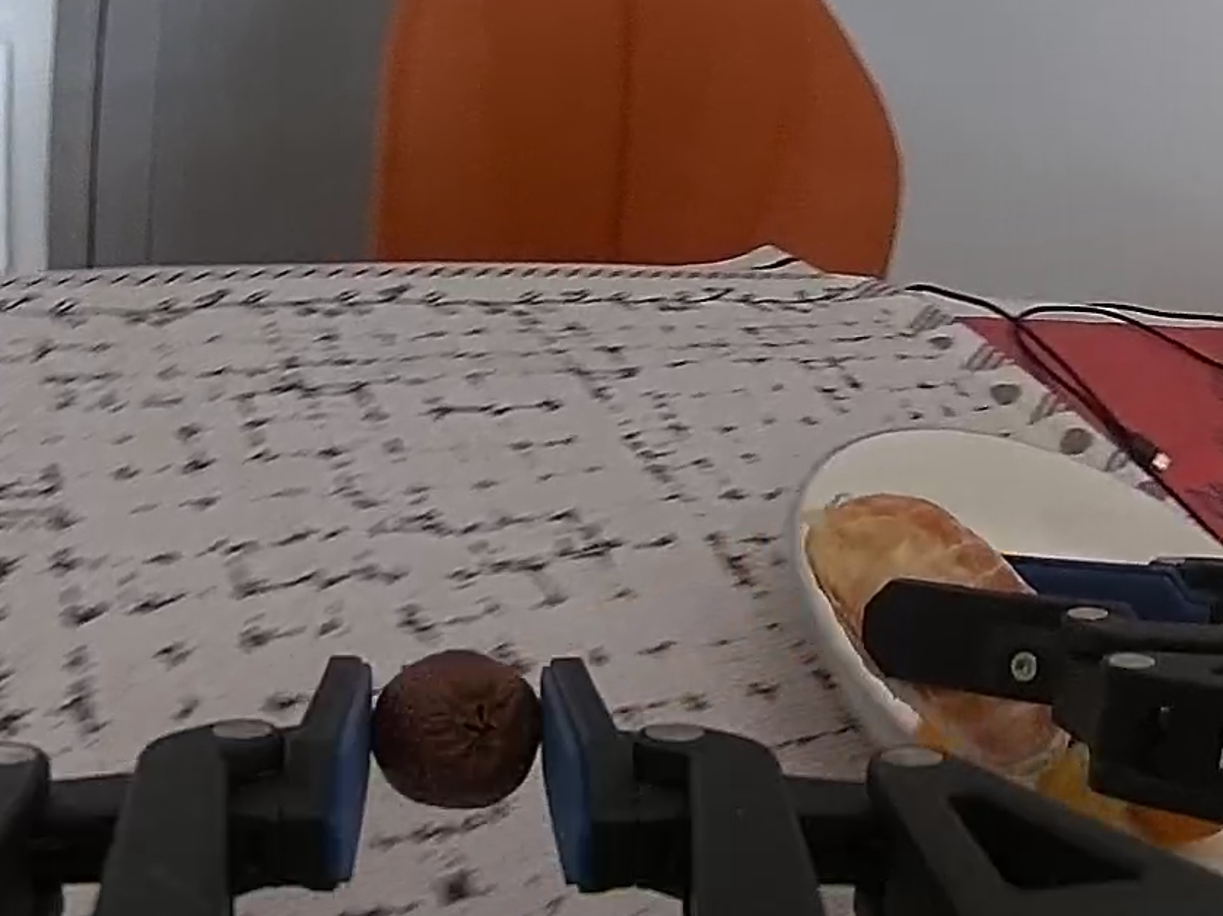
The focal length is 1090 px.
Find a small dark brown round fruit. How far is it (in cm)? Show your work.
Location: (460, 713)
Edges: (456, 651), (456, 807)
Span in pixels = 807 - 651 = 156 px
True span ≈ 2.0 cm
Depth = focal length × true span / span in pixels = 1090 × 2.0 / 156 = 14.0 cm
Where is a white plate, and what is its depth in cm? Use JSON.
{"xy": [1020, 496], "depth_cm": 35.7}
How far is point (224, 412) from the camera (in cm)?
36.0
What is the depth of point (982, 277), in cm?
111.1
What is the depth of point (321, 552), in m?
0.31
